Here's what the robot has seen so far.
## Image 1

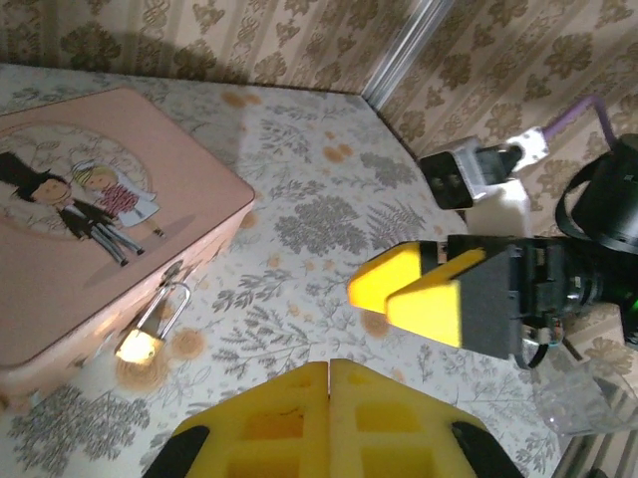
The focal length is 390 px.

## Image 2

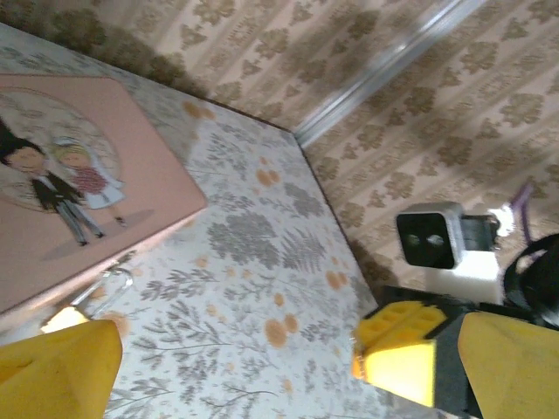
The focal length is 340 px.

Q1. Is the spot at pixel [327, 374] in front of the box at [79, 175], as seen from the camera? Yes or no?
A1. No

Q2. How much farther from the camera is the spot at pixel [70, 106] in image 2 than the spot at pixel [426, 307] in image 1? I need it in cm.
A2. 10.9 centimeters

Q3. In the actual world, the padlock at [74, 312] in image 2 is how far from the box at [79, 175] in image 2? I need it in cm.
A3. 11.2 centimeters

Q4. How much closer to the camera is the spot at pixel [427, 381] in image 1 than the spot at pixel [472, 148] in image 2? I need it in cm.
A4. 24.0 centimeters

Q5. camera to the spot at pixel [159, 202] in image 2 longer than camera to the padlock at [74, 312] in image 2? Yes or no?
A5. Yes

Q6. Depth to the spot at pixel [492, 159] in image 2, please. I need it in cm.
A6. 67.1 centimeters

